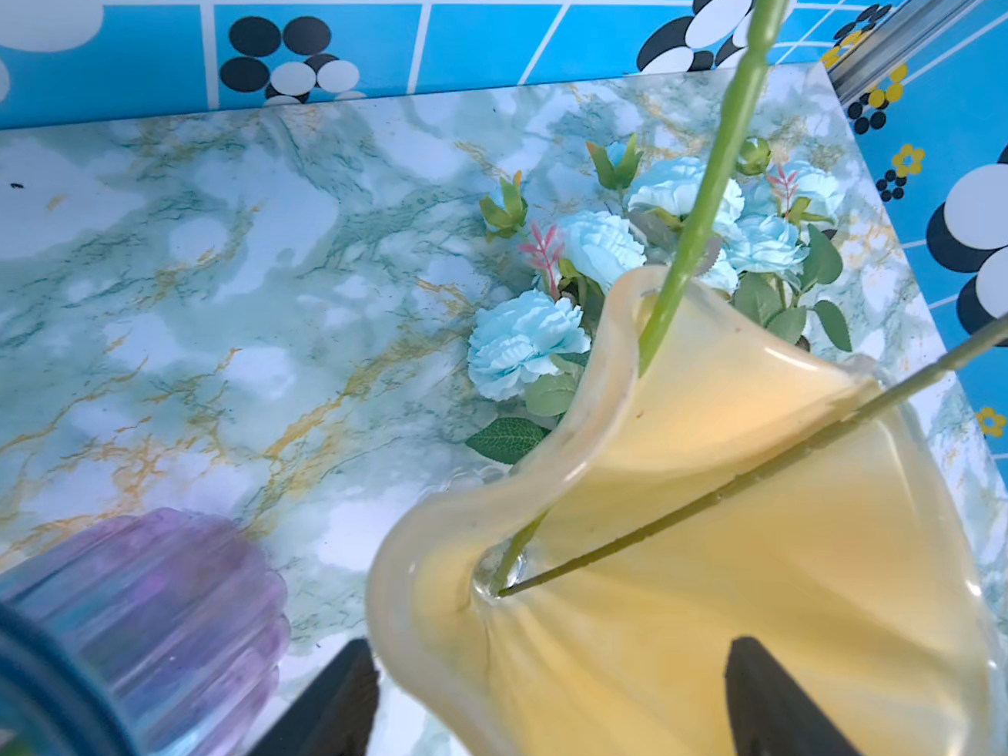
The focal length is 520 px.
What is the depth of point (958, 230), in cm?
56.0
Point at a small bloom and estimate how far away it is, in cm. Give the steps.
Position in the image: (529, 329)
Edge pixels: (468, 364), (580, 321)
Span in the image = √((580 − 468)² + (364 − 321)²) = 120 px
Physical span ≈ 6.8 cm
Depth = focal length × physical span ÷ span in the image = 520 × 6.8 ÷ 120 = 29.5 cm
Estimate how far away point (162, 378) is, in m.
0.261
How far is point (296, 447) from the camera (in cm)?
27.8
